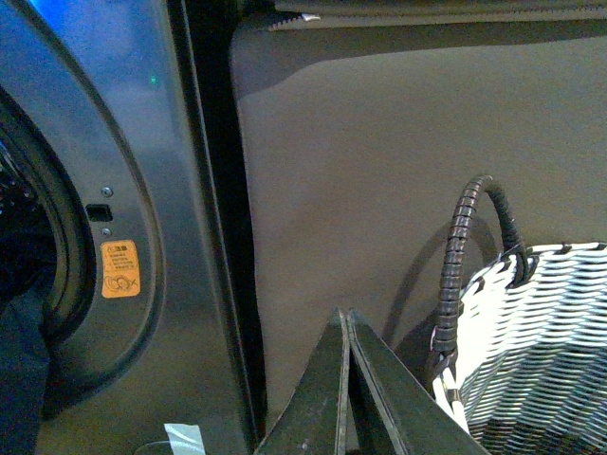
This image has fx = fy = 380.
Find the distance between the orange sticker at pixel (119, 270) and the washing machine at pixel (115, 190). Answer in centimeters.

about 8.3 centimeters

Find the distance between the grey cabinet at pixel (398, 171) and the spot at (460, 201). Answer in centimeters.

about 8.6 centimeters

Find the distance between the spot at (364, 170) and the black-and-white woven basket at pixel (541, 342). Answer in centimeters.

about 27.0 centimeters

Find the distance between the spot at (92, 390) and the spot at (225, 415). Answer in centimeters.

about 15.3 centimeters

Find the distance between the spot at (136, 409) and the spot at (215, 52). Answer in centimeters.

about 39.8 centimeters

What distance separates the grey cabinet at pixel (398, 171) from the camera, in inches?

about 11.8 inches

